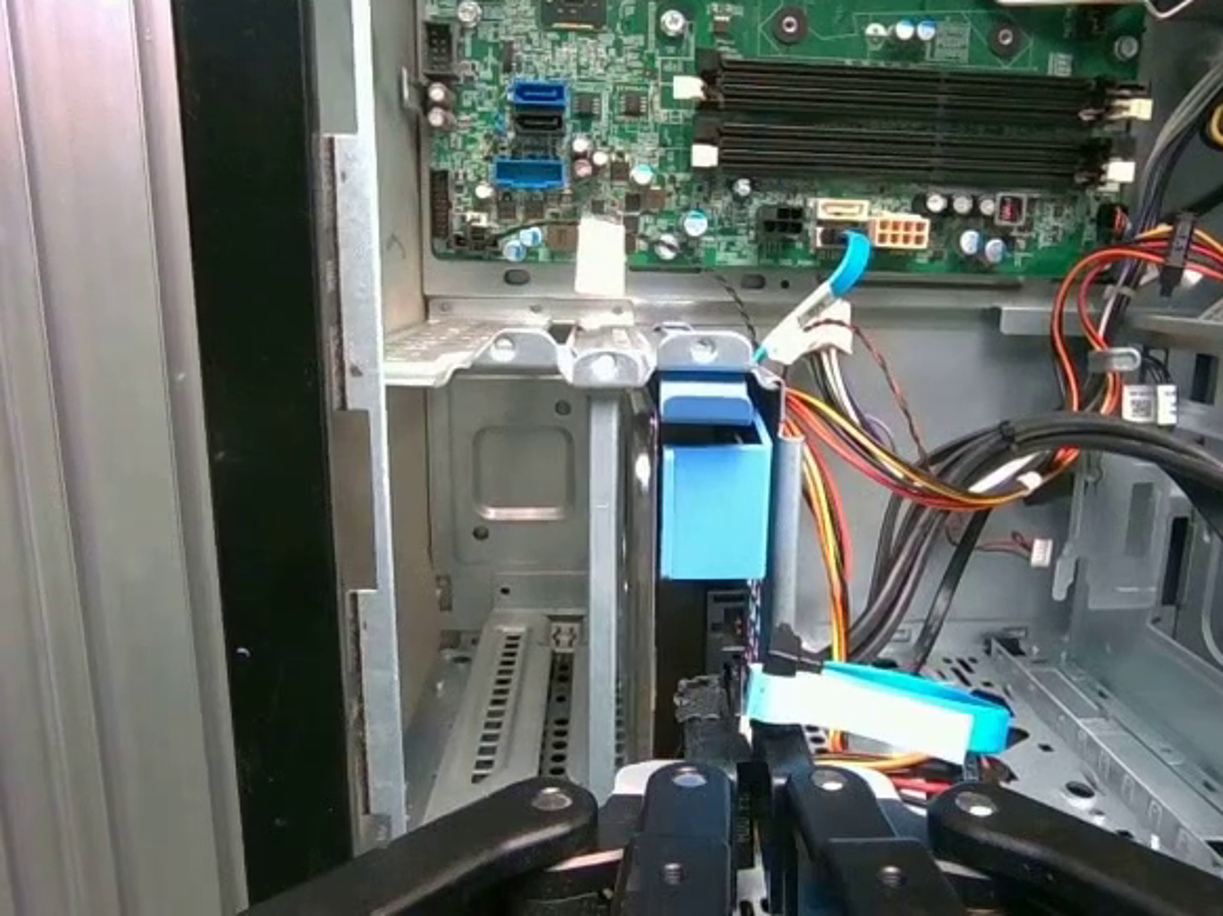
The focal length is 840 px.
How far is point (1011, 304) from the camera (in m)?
0.316
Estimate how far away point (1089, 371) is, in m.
0.309
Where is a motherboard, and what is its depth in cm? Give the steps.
Position in the image: (737, 83)
Opposite edges: (424, 90), (1139, 90)
Span in the image = 1139 - 424 = 715 px
True span ≈ 23.9 cm
Depth = focal length × true span / span in the image = 840 × 23.9 / 715 = 28.1 cm
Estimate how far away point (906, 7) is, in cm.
28.3
